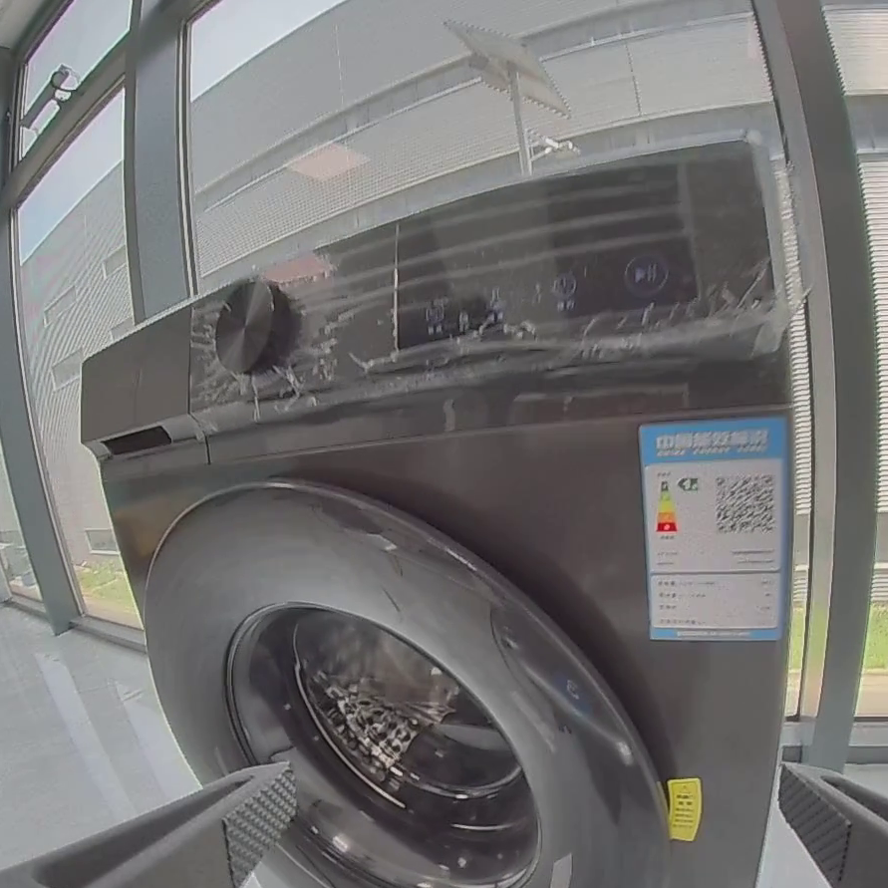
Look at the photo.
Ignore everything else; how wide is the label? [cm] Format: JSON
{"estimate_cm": 6.7}
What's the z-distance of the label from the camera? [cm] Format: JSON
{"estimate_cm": 23.4}
